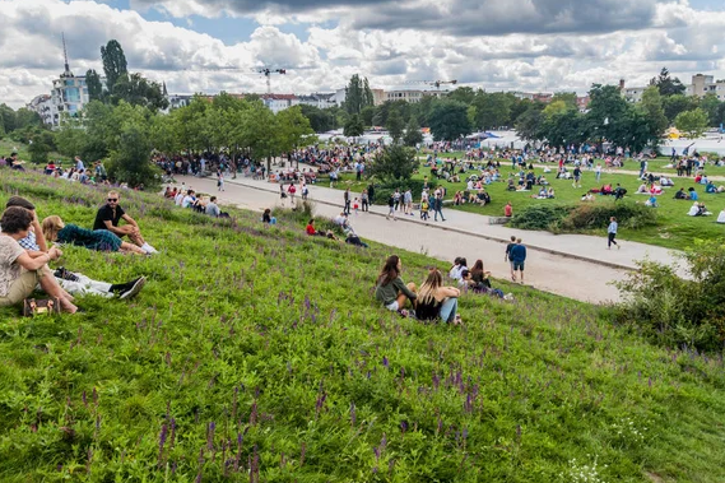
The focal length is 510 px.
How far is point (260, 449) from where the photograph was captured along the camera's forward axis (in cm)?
374

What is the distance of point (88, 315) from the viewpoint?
515 centimetres

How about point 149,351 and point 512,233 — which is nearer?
point 149,351

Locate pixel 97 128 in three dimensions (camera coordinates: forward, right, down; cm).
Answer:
(4077, -2143, -917)

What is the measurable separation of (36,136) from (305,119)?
105ft

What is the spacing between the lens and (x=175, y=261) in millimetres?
7421

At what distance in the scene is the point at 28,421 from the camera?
3418 millimetres

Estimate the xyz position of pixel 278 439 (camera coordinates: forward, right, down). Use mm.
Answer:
(3845, -636, 1492)

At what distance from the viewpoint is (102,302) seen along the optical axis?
5.40 m

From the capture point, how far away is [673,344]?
9.29m

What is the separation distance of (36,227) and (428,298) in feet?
17.0

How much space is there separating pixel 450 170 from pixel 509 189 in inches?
466

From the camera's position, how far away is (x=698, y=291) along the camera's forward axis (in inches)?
395

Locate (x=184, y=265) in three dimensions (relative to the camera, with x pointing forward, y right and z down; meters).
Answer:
(7.37, -2.60, 0.35)

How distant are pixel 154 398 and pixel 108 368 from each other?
0.60 m

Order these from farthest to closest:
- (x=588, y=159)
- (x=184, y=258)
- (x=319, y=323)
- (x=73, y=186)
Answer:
(x=588, y=159)
(x=73, y=186)
(x=184, y=258)
(x=319, y=323)

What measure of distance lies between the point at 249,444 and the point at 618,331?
7932 millimetres

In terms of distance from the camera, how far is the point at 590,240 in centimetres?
2297

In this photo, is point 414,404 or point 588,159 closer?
point 414,404

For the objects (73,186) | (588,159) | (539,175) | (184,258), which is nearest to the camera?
(184,258)

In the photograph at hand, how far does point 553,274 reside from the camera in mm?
17774

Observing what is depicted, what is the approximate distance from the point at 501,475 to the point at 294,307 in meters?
3.14

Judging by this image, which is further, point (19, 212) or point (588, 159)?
point (588, 159)
